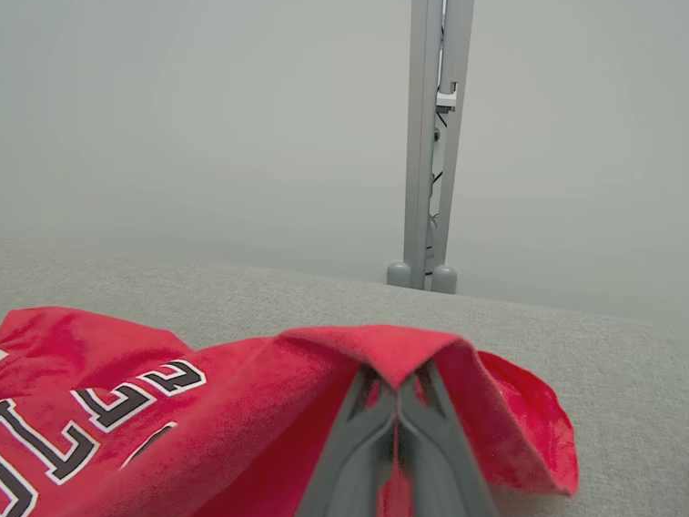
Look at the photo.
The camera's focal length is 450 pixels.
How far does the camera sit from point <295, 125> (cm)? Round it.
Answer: ~67 cm
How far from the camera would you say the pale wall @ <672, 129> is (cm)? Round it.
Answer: ~52 cm
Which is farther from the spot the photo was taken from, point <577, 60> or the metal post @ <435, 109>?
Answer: The metal post @ <435, 109>
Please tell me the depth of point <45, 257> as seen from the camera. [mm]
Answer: ~505 mm
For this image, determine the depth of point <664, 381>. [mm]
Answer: ~298 mm
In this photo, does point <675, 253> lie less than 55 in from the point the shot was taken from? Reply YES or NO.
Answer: YES
